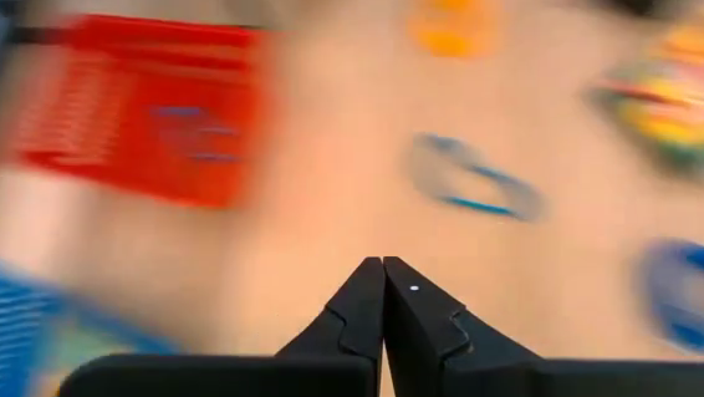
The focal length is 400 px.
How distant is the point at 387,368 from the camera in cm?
22.8

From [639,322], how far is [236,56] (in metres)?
0.28

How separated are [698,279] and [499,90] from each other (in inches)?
6.10

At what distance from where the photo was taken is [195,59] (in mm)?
273

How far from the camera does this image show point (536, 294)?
0.23 m

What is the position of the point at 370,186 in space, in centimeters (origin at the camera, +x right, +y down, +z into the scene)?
(1.1, -0.8, 26.2)

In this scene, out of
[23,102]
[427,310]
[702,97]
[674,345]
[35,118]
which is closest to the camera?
[427,310]

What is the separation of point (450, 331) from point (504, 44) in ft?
0.85

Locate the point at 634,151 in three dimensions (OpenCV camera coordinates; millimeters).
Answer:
(170, -28, 245)

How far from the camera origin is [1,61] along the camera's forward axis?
335 millimetres

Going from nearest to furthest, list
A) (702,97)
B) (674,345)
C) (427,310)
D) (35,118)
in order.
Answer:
(427,310) < (674,345) < (702,97) < (35,118)

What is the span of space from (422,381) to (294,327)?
0.19 meters

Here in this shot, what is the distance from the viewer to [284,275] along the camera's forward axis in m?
0.25

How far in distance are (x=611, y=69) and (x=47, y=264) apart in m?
0.40

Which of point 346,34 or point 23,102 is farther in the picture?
point 23,102

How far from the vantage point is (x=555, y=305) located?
22.8cm

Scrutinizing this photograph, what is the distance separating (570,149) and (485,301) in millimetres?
108

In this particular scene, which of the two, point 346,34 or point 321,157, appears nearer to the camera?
point 321,157

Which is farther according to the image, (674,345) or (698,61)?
(698,61)

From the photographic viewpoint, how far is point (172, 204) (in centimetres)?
27.7

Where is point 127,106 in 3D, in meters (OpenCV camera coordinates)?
(-0.171, -0.070, 0.301)

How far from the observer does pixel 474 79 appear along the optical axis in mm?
272

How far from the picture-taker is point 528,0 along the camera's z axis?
0.928 feet
